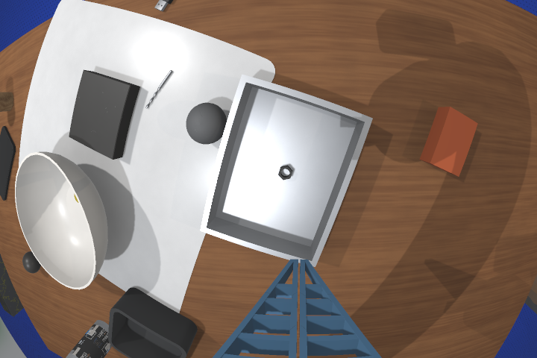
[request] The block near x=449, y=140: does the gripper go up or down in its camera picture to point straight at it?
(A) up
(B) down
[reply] (A)
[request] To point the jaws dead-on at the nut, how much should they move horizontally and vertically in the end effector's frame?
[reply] 0.015 metres to the left, 0.014 metres up.
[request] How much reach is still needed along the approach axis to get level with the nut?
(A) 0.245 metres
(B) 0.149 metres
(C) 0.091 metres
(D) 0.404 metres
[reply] (B)
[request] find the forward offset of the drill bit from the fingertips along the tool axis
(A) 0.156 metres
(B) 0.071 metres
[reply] (A)
